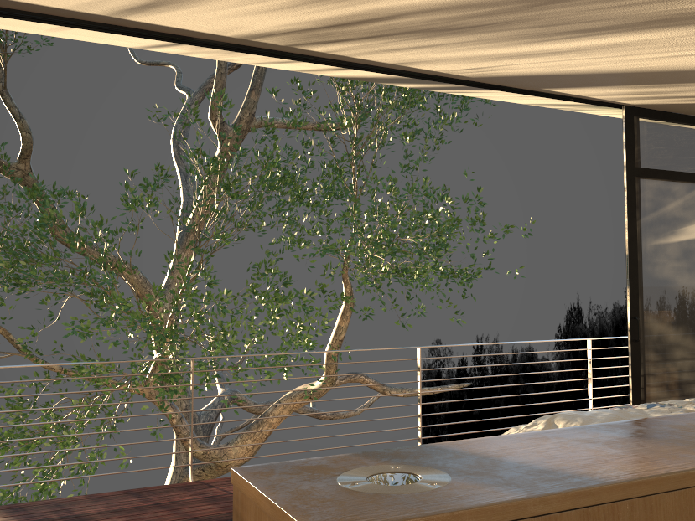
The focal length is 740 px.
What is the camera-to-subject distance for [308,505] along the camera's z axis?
0.81m

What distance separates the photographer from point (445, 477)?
3.01ft

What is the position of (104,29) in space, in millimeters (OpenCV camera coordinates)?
(-1192, -1140, 3734)

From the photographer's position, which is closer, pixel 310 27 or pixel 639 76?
pixel 310 27

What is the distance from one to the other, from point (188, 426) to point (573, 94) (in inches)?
324

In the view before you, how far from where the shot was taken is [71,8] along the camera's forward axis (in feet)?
11.1

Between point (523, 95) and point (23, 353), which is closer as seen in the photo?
point (523, 95)

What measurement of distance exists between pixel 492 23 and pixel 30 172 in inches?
381

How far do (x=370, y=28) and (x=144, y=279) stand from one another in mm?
10057

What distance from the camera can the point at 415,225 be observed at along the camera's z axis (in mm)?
7919

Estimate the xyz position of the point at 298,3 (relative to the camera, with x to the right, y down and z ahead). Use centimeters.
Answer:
(-19, -100, 289)

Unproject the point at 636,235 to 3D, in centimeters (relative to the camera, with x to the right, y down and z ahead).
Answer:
(201, -17, 501)

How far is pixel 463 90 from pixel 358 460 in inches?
173

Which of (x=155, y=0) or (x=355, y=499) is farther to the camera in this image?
(x=155, y=0)

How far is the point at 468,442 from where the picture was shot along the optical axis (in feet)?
3.66

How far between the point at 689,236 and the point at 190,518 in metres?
3.85

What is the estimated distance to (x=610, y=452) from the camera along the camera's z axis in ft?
3.37

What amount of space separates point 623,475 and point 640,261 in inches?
176

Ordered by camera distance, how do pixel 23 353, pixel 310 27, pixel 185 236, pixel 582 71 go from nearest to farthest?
pixel 310 27 < pixel 582 71 < pixel 23 353 < pixel 185 236

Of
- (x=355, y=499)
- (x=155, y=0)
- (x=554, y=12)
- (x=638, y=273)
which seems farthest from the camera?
(x=638, y=273)

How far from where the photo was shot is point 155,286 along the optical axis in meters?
6.96

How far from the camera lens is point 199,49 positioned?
13.9 feet

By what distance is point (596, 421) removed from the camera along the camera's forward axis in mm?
3336
